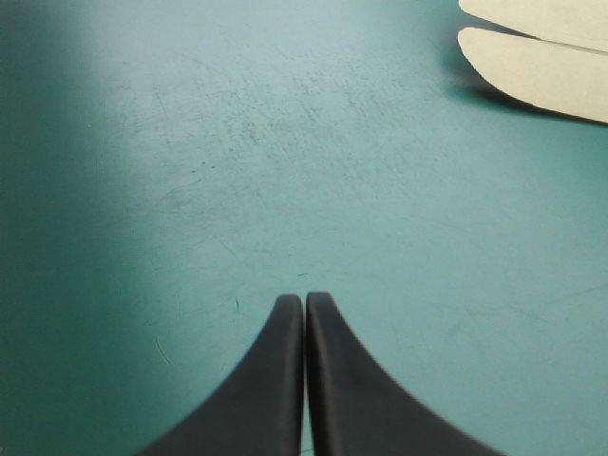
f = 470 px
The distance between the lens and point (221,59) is 53.4 cm.
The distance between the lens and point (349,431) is 6.3 cm.
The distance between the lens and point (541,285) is 34.5 cm.
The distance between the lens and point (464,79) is 53.8 cm.
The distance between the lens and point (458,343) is 30.8 cm.
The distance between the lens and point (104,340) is 29.4 cm.
